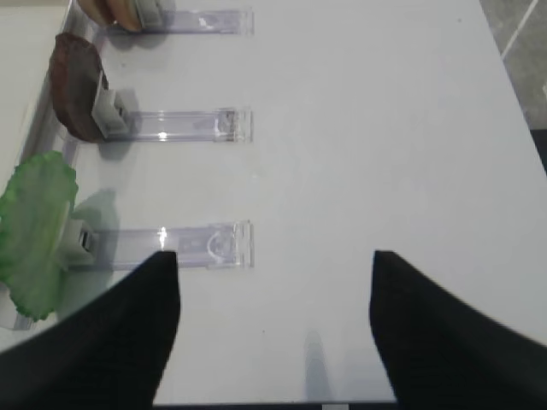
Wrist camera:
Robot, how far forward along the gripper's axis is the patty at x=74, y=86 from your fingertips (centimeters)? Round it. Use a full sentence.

Counting only the direction the gripper points, the patty at x=74, y=86 is ahead of the jaw tips by 24 centimeters.

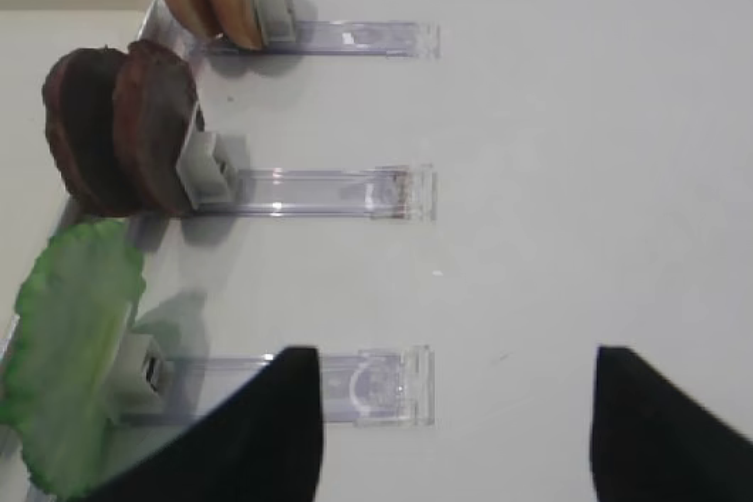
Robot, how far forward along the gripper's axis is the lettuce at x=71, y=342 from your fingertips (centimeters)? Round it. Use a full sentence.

Counting only the direction the gripper points, the lettuce at x=71, y=342 is ahead of the jaw tips by 14 centimeters.

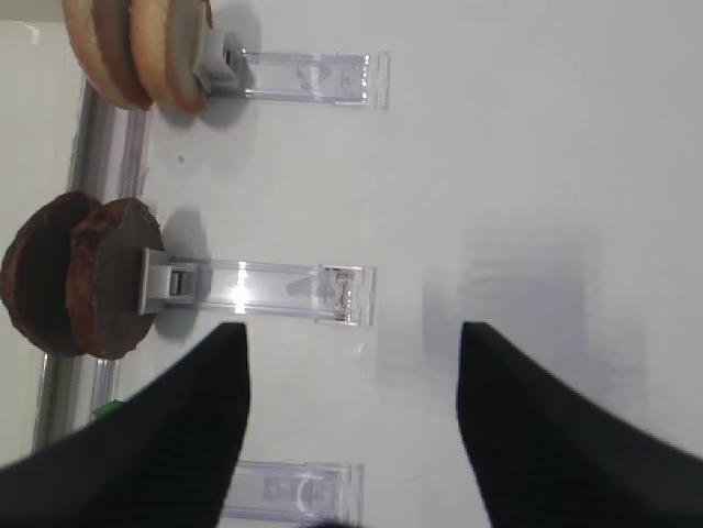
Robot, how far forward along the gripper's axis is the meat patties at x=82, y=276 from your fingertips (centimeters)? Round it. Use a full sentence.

Counting only the direction the gripper points, the meat patties at x=82, y=276 is ahead of the jaw tips by 14 centimeters.

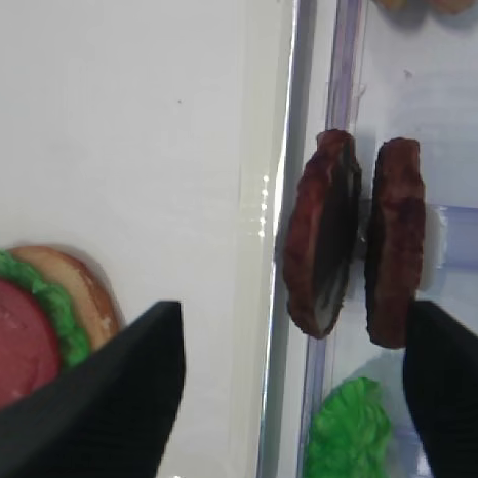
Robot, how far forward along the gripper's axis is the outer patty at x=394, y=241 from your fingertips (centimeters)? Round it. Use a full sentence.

Counting only the direction the gripper points, the outer patty at x=394, y=241 is ahead of the jaw tips by 6 centimeters.

